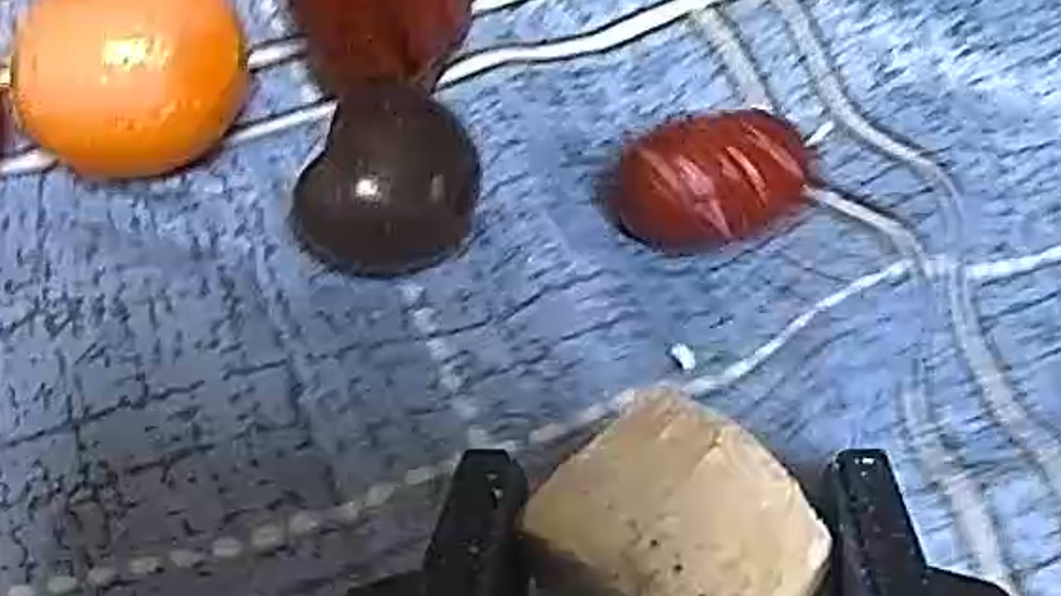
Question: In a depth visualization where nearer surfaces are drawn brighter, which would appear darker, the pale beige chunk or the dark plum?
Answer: the dark plum

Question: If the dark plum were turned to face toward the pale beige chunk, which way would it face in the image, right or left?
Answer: right

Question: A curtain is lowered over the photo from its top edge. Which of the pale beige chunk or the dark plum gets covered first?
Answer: the dark plum

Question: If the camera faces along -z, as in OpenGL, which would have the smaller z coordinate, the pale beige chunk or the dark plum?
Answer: the dark plum

